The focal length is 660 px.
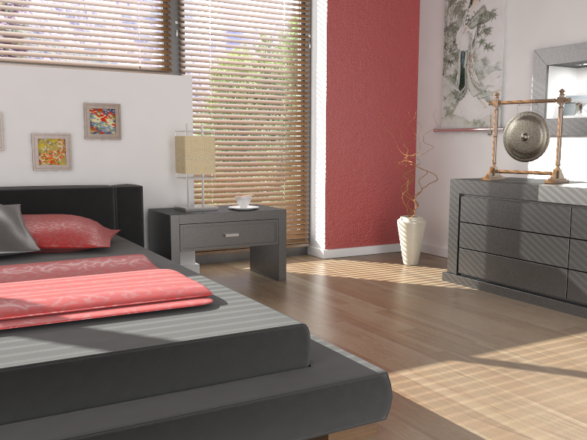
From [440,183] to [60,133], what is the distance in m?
2.59

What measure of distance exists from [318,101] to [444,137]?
93 centimetres

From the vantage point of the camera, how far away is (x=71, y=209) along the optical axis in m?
3.55

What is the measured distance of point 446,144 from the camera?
4.69 metres

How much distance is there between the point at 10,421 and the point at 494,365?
1.65 metres

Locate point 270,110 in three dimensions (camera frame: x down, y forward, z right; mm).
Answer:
(-764, 4630, -160)

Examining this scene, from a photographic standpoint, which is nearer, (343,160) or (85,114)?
(85,114)

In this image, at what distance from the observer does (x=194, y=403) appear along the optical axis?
62.2 inches

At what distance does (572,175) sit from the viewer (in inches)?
149

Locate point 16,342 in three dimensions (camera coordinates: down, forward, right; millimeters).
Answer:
(305, 1664, -688)

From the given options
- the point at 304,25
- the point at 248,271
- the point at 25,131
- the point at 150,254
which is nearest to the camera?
the point at 150,254

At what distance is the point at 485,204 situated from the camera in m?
3.62

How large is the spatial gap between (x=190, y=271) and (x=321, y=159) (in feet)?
7.36

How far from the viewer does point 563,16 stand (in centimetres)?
378

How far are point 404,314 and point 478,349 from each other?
58cm

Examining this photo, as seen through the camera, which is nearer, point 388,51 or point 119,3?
point 119,3

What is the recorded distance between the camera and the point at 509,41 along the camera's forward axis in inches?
163

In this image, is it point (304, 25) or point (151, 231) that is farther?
point (304, 25)

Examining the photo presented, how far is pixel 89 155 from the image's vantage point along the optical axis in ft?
12.3

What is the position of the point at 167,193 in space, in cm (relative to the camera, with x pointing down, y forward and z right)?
(-16, 399, -75)

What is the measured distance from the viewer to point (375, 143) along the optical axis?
4.80 metres

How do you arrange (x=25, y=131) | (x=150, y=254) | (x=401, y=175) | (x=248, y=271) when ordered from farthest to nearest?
(x=401, y=175) > (x=248, y=271) > (x=25, y=131) > (x=150, y=254)

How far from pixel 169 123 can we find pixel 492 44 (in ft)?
6.90
